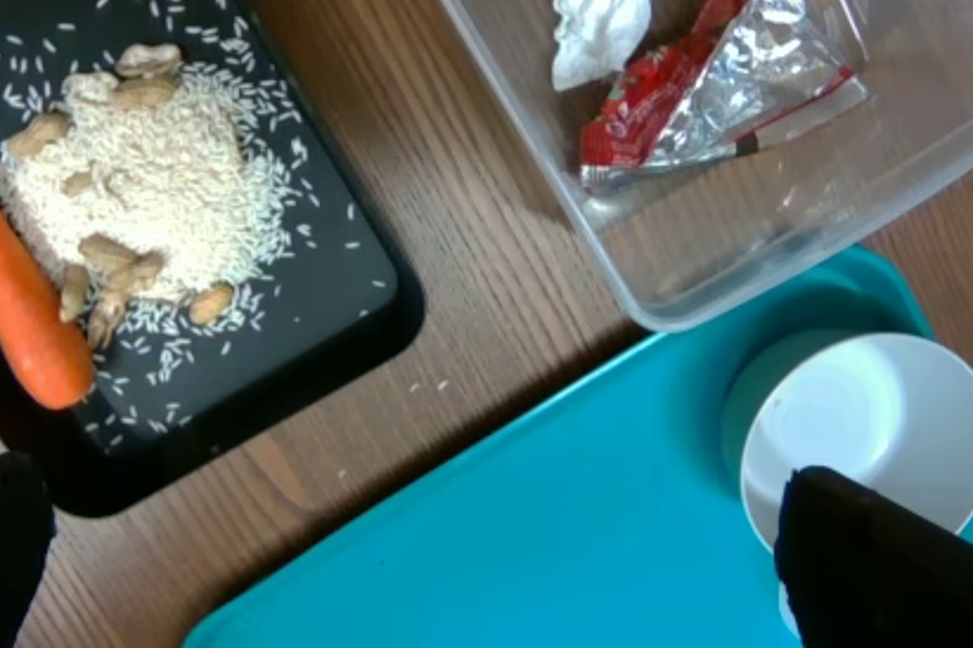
In this photo, which edge of the foil wrapper faces toward the carrot: left or right?
[1] right
[2] left
Answer: [2]
If the carrot were slid straight toward the foil wrapper, would it move right or left across the image?
[1] right
[2] left
Answer: [1]
